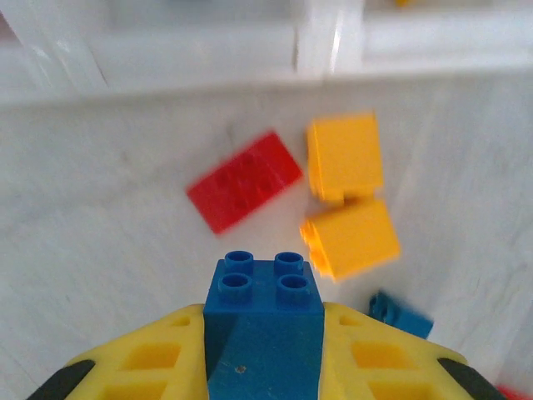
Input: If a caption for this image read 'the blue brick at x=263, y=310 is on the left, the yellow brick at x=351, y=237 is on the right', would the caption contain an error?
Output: No
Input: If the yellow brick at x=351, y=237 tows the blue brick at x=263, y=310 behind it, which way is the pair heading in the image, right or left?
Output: Right
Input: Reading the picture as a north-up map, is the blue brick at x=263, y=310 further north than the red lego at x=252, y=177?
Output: No
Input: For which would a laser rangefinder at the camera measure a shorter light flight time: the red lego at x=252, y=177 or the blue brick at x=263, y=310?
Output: The blue brick
